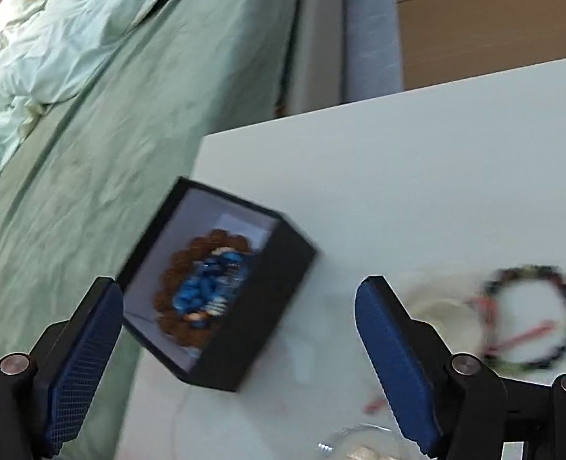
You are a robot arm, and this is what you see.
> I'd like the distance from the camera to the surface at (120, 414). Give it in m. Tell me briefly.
In camera coordinates, the surface at (120, 414) has a depth of 0.297 metres.
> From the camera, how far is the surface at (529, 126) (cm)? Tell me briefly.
The surface at (529, 126) is at a depth of 23.0 centimetres.
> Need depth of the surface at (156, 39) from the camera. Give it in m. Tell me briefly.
Looking through the camera, the surface at (156, 39) is about 0.587 metres away.
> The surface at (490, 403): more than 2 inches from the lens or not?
yes
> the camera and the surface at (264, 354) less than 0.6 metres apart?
yes
